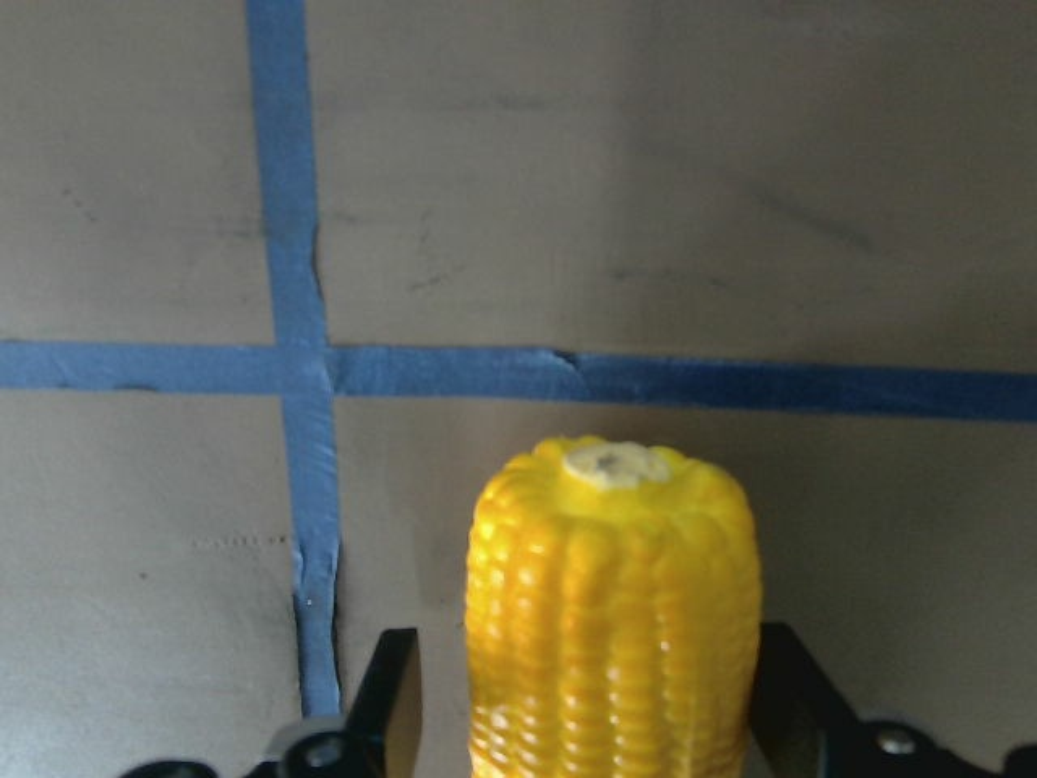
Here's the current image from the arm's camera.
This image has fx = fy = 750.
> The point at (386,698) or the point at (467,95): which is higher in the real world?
The point at (386,698).
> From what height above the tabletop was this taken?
14.0 cm.
